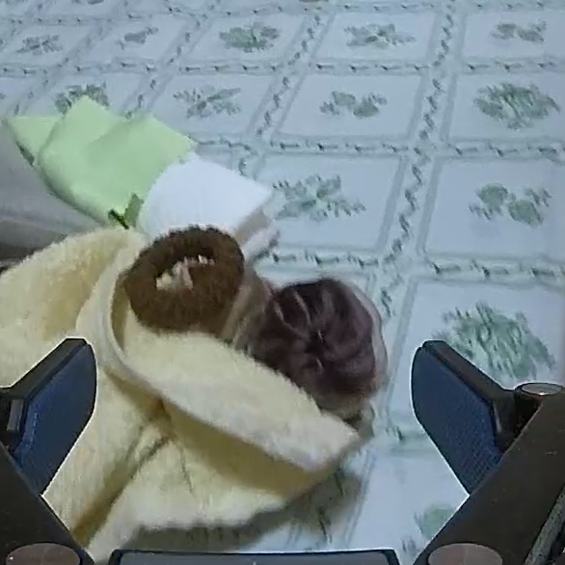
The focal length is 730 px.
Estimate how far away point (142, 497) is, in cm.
23.5
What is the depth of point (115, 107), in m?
0.499
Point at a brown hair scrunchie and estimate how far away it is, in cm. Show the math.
Pixel: (182, 282)
Edge pixels: (124, 275), (242, 284)
Size in pixels = sqrt((242 - 124)^2 + (284 - 275)^2) = 118 px
Physical size: about 4.7 cm
Distance = focal length * physical size / size in pixels = 730 * 4.7 / 118 = 29.1 cm
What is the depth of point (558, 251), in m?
0.310
